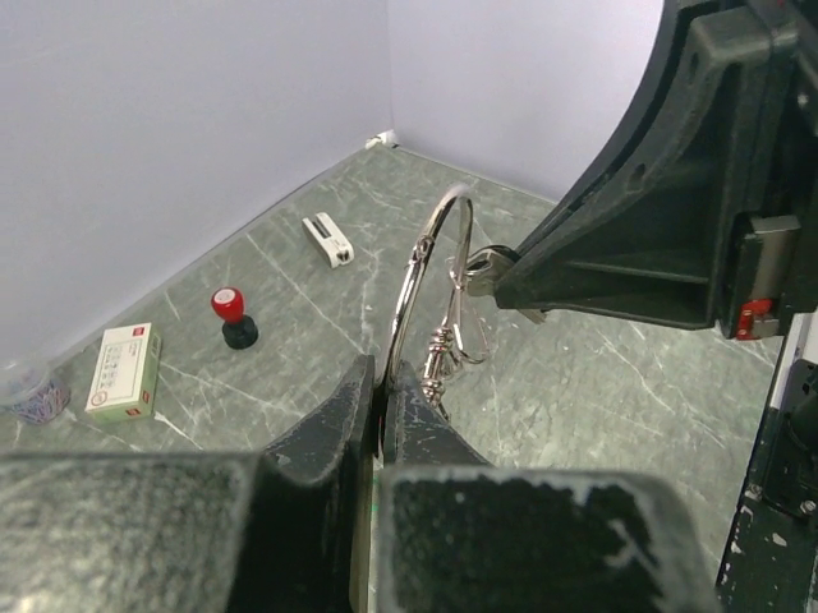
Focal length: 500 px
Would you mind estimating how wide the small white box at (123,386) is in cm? roughly 6.3cm
